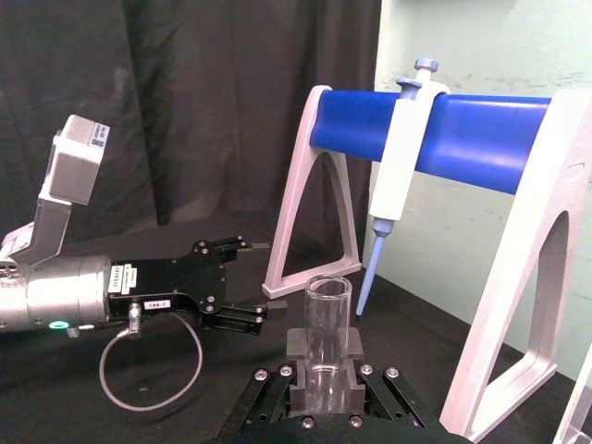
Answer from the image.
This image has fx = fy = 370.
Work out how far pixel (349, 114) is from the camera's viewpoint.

Approximately 39.9 centimeters.

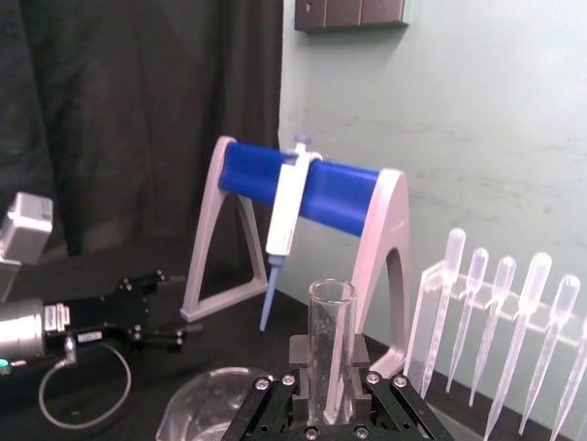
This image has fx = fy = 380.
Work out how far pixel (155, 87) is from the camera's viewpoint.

Approximately 79.1 centimeters.

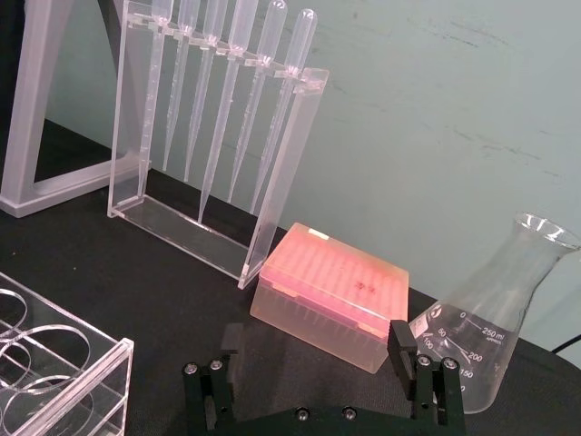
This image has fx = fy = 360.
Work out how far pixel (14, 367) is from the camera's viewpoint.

Approximately 20.5 centimeters.

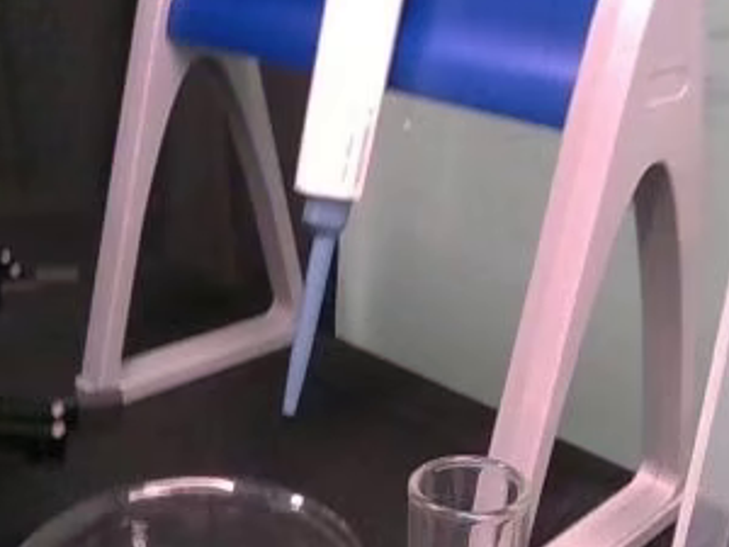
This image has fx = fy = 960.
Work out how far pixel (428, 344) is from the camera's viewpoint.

Approximately 101.2 centimeters.

